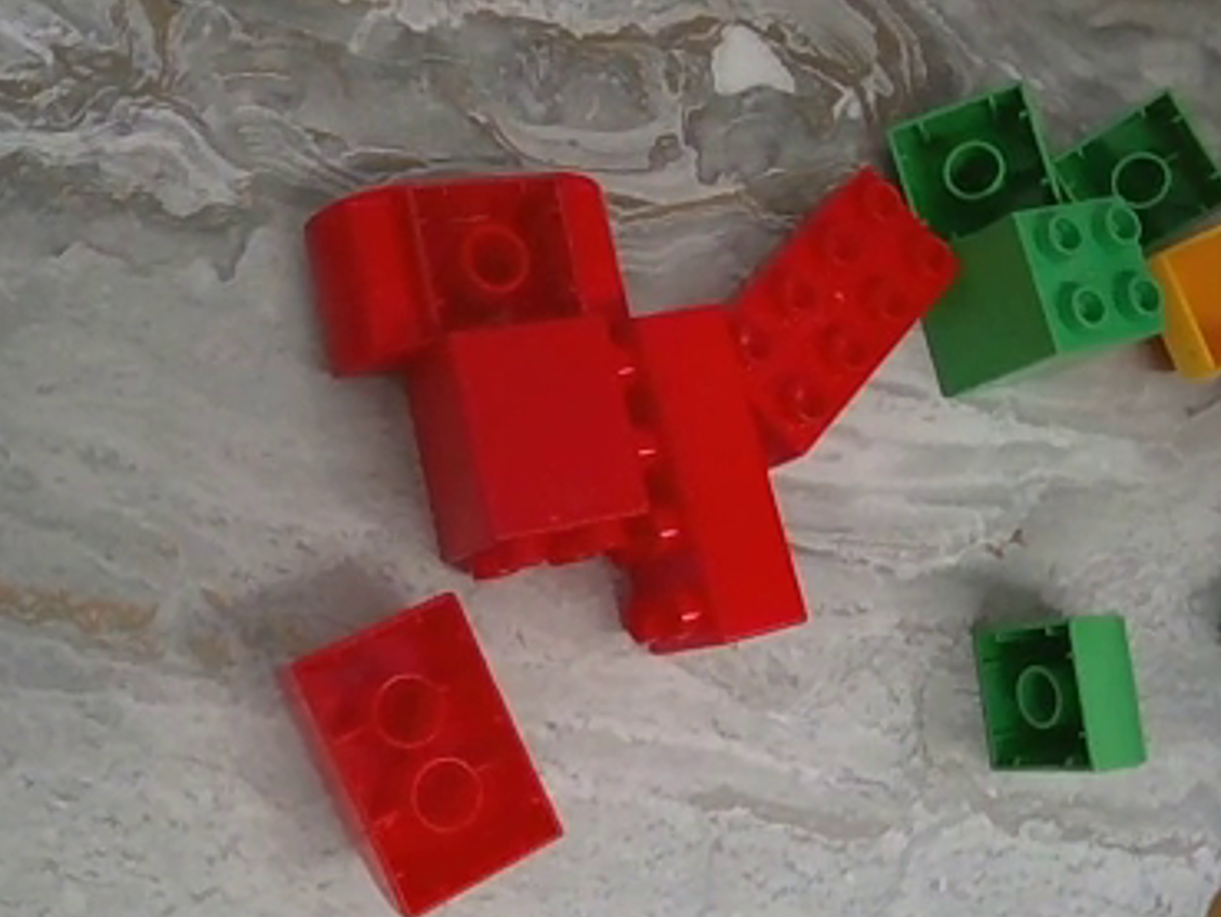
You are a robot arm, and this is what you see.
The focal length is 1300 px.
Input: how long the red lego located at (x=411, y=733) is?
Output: 4.7 centimetres.
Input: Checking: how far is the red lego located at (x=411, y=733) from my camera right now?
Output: 22.7 centimetres.
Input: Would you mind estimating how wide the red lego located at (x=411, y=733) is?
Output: 3.3 centimetres.
